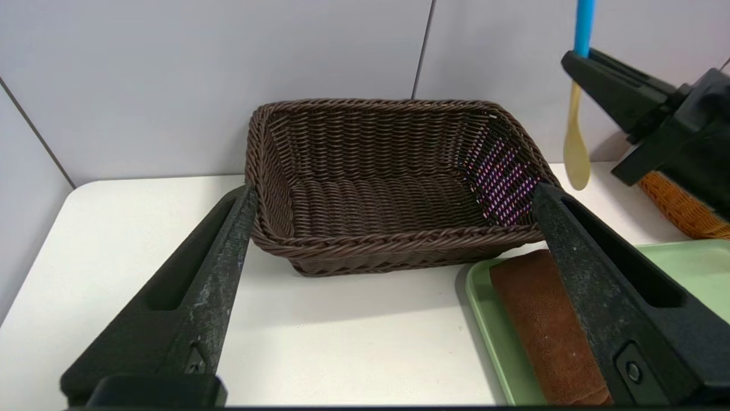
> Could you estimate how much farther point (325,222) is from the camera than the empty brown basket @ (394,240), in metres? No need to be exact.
by 0.11 metres
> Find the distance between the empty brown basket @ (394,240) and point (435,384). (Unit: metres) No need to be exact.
Approximately 0.13 metres.
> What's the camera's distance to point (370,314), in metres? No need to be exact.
About 0.36 metres.
